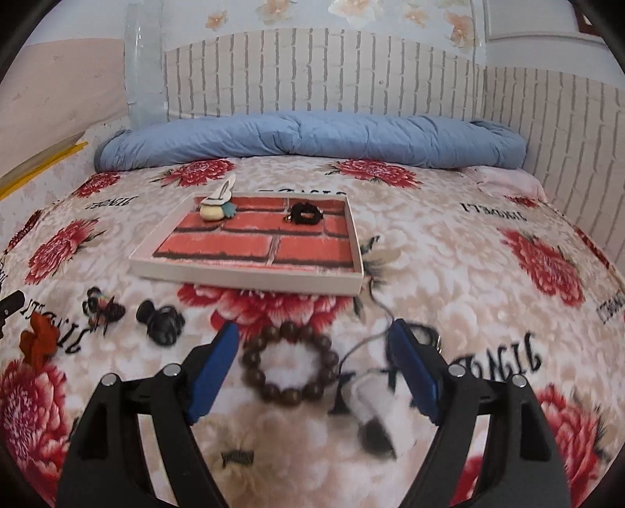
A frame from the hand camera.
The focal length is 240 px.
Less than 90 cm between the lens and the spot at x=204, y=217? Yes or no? yes
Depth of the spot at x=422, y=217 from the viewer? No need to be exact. about 46 cm
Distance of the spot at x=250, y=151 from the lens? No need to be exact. about 80 cm
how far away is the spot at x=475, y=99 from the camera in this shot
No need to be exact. about 94 cm
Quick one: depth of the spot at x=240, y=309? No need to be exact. about 27 cm
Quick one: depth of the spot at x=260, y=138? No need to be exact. about 78 cm
